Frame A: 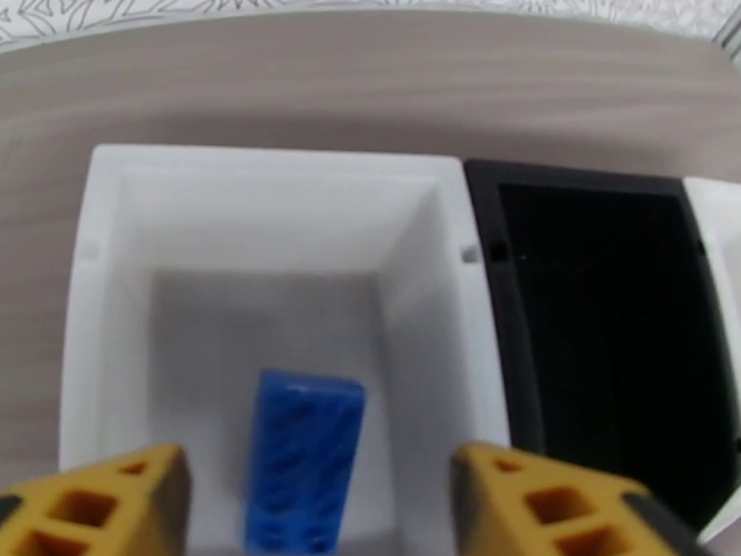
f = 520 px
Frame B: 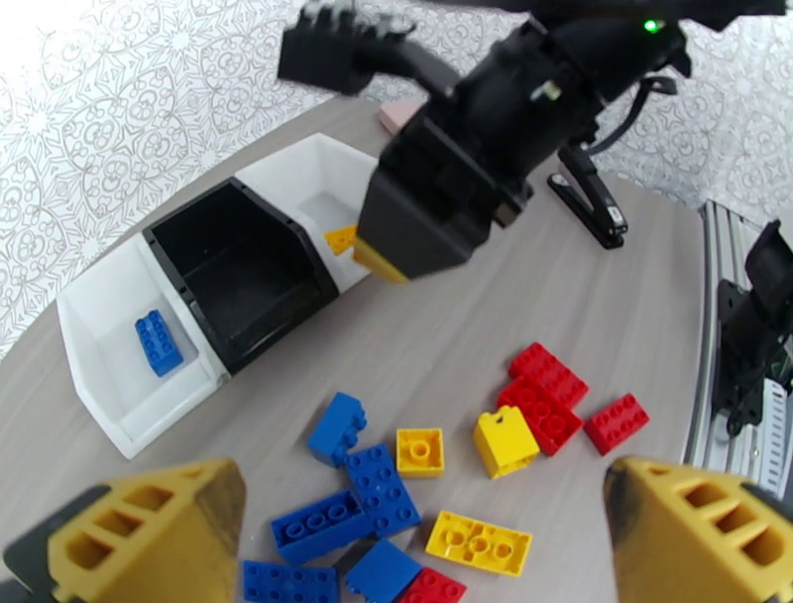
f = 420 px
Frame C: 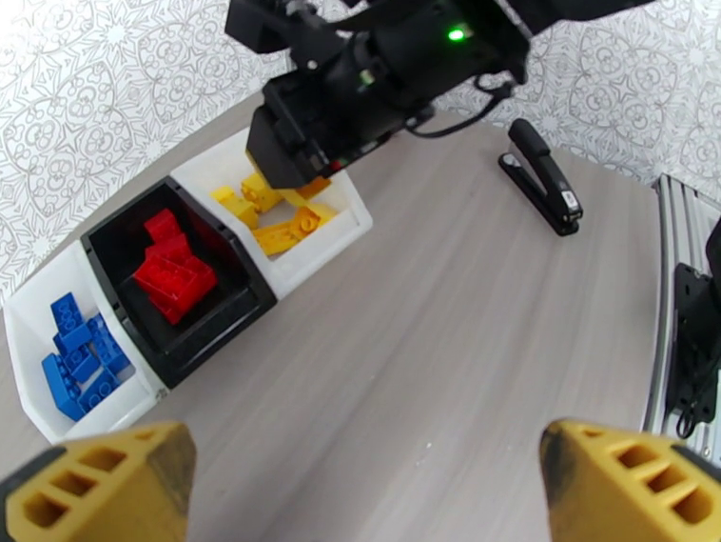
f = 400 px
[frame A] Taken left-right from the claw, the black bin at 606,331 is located 14.8 cm right.
